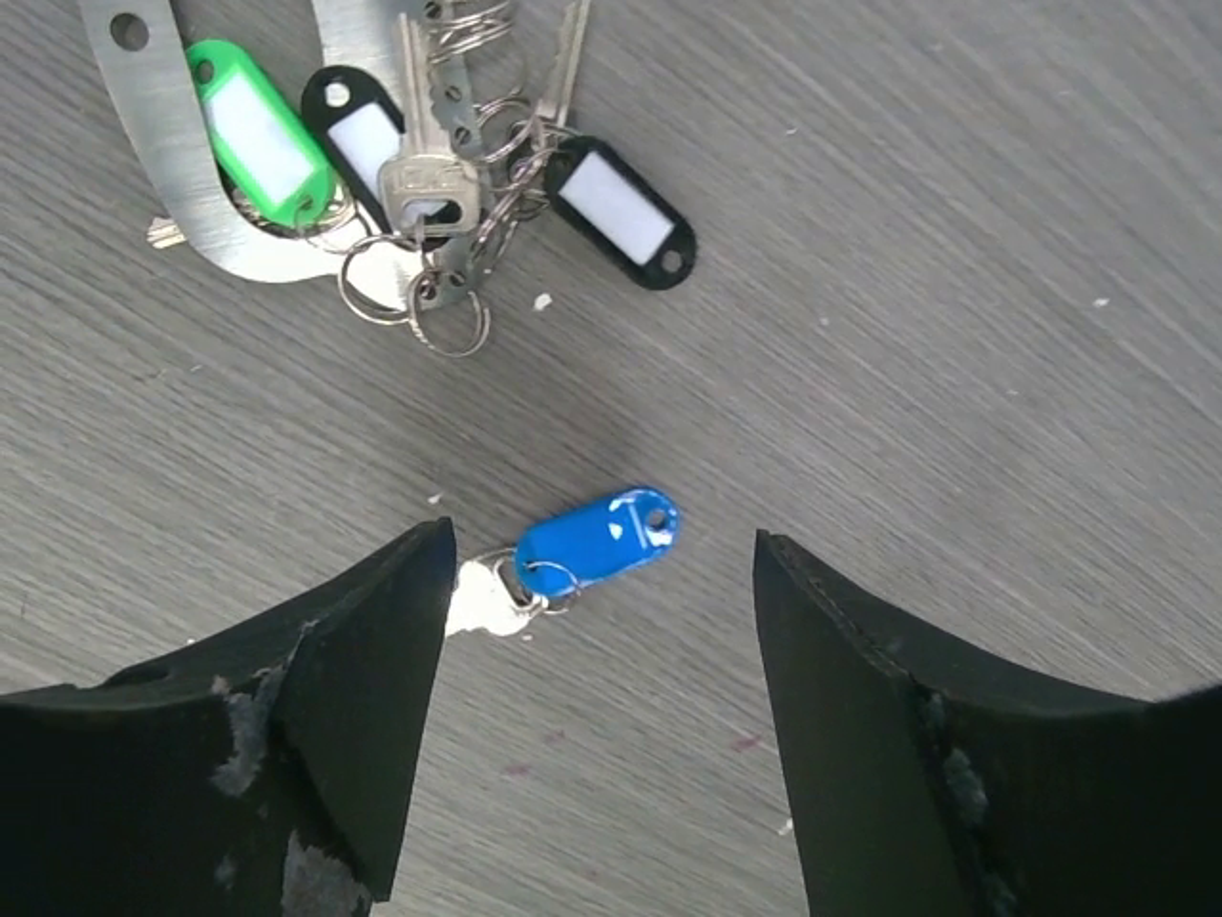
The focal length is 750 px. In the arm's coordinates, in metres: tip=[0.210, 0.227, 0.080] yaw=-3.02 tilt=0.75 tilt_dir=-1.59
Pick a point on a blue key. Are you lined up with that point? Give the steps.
Blue key: pixel (596, 543)
Where the gripper would land if it went straight down: (573, 490)
Error right in the picture ≈ 0.006 m
Error up in the picture ≈ -0.015 m
Picture right, in the arm's axes = (cos(yaw), sin(yaw)) = (cos(-3.02), sin(-3.02)) = (-0.993, -0.121)
Picture up, in the arm's axes = (-sin(yaw), cos(yaw)) = (0.121, -0.993)
Move = error right × picture right + error up × picture up = 0.006 × (-0.993, -0.121) + (-0.015) × (0.121, -0.993) = (-0.008, 0.014) m
Goal = tip + move = (0.210, 0.227) + (-0.008, 0.014) = (0.202, 0.241) m
Distance to move = √((-0.008)² + 0.014²) = 0.016 m
Lined up (within 0.02 m)? 0.016 < 0.02, so yes
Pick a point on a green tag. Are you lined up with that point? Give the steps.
Green tag: pixel (264, 148)
Where the gripper would land if it went straight down: (573, 490)
Error right in the picture ≈ -0.076 m
Error up in the picture ≈ 0.088 m
Picture right, in the arm's axes = (cos(yaw), sin(yaw)) = (cos(-3.02), sin(-3.02)) = (-0.993, -0.121)
Picture up, in the arm's axes = (-sin(yaw), cos(yaw)) = (0.121, -0.993)
Move = error right × picture right + error up × picture up = -0.076 × (-0.993, -0.121) + 0.088 × (0.121, -0.993) = (0.086, -0.078) m
Goal = tip + move = (0.210, 0.227) + (0.086, -0.078) = (0.296, 0.149) m
Distance to move = √(0.086² + (-0.078)²) = 0.116 m
Lined up (within 0.02 m)? 0.116 ≥ 0.02, so no
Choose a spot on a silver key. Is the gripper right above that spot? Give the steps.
Silver key: pixel (426, 180)
Where the gripper would land if it went straight down: (573, 490)
Error right in the picture ≈ -0.038 m
Error up in the picture ≈ 0.082 m
Picture right, in the arm's axes = (cos(yaw), sin(yaw)) = (cos(-3.02), sin(-3.02)) = (-0.993, -0.121)
Picture up, in the arm's axes = (-sin(yaw), cos(yaw)) = (0.121, -0.993)
Move = error right × picture right + error up × picture up = -0.038 × (-0.993, -0.121) + 0.082 × (0.121, -0.993) = (0.048, -0.077) m
Goal = tip + move = (0.210, 0.227) + (0.048, -0.077) = (0.258, 0.150) m
Distance to move = √(0.048² + (-0.077)²) = 0.091 m
Lined up (within 0.02 m)? 0.091 ≥ 0.02, so no
